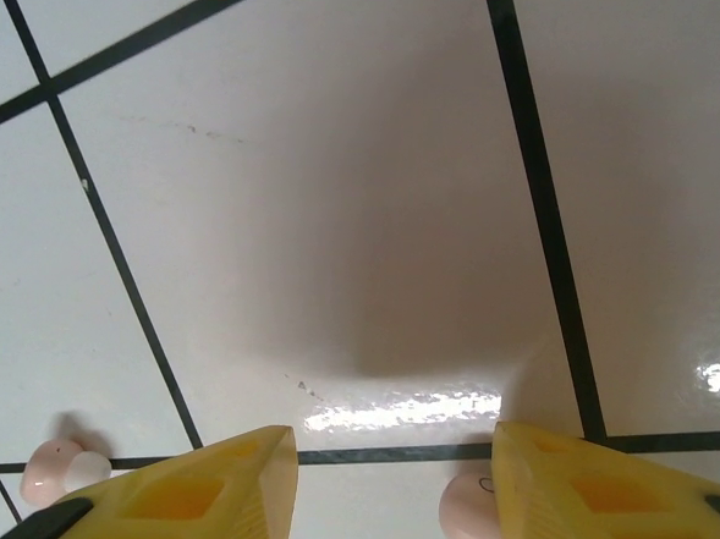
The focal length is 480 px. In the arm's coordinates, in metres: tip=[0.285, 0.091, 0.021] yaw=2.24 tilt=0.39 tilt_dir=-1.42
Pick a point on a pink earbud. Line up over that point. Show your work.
Pink earbud: pixel (470, 518)
Going straight down, the gripper lands at: (412, 415)
Offset right in the picture ≈ 0.014 m
Offset up in the picture ≈ -0.018 m
Picture right, in the arm's axes = (cos(yaw), sin(yaw)) = (cos(2.24), sin(2.24)) = (-0.620, 0.784)
Picture up, in the arm's axes = (-sin(yaw), cos(yaw)) = (-0.784, -0.620)
Move = offset right × picture right + offset up × picture up = 0.014 × (-0.620, 0.784) + (-0.018) × (-0.784, -0.620) = (0.005, 0.022) m
Goal = tip + move = (0.285, 0.091) + (0.005, 0.022) = (0.290, 0.113) m
Length of the move = √(0.005² + 0.022²) = 0.023 m
Lined up before the move (within 0.02 m)? 0.023 ≥ 0.02, so no
